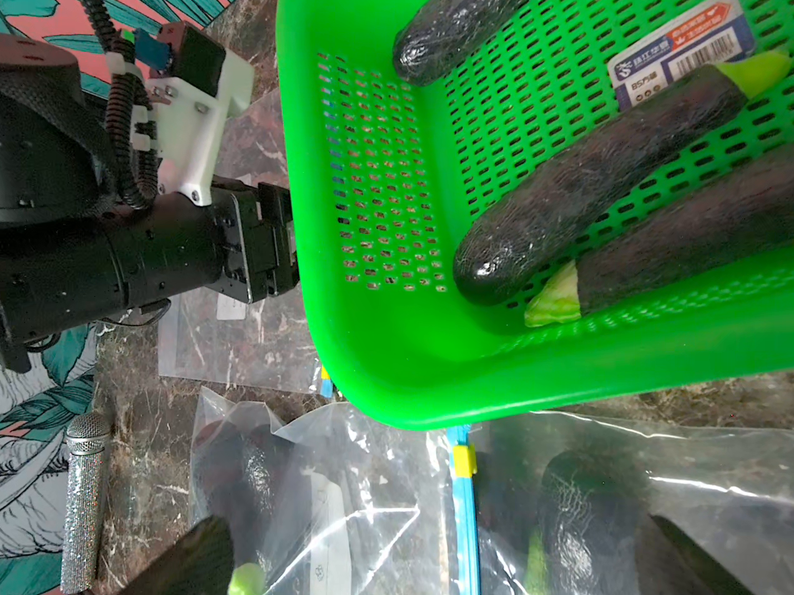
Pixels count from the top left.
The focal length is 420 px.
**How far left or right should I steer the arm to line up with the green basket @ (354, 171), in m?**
Left: 0.04 m.

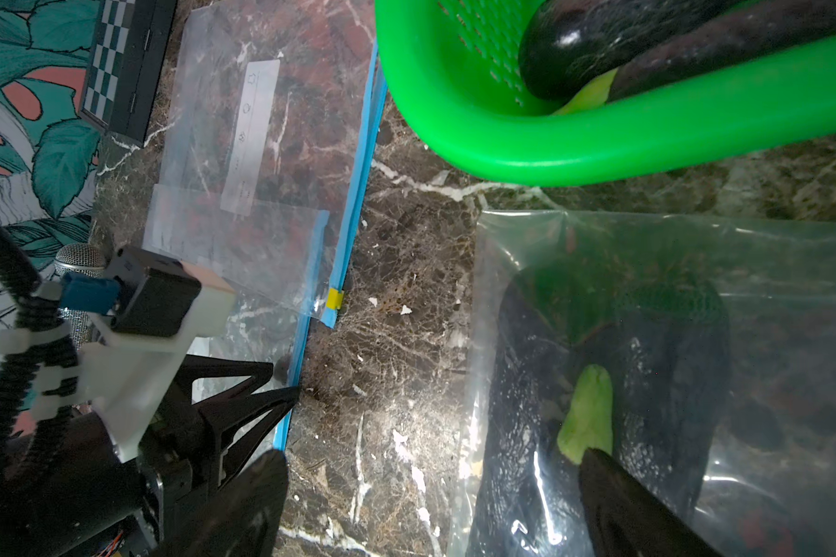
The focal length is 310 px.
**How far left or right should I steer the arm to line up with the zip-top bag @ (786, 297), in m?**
Right: 0.14 m.

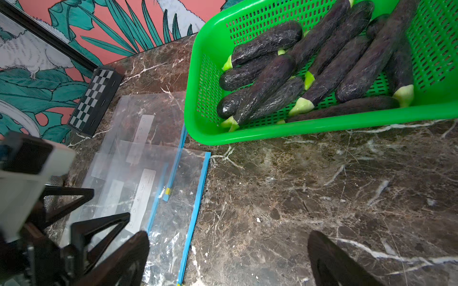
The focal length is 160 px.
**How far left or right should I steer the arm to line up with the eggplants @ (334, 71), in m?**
Right: 0.17 m.

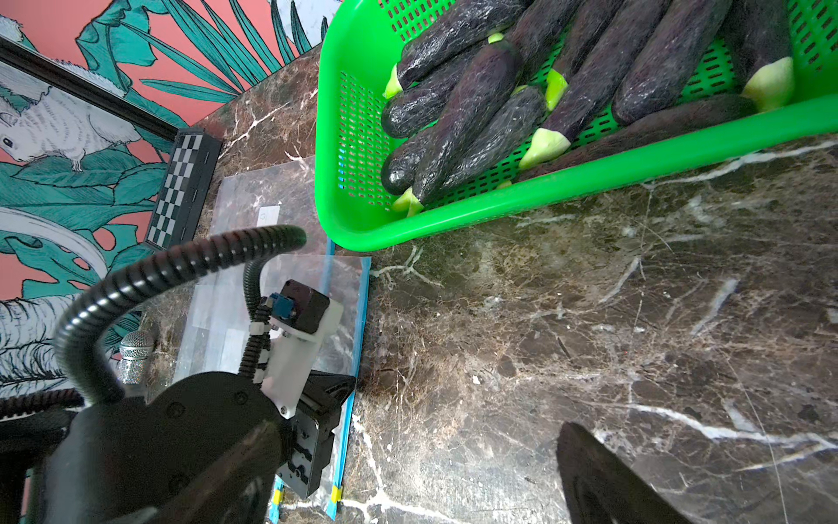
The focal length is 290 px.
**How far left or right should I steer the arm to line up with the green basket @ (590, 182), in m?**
Right: 0.10 m.

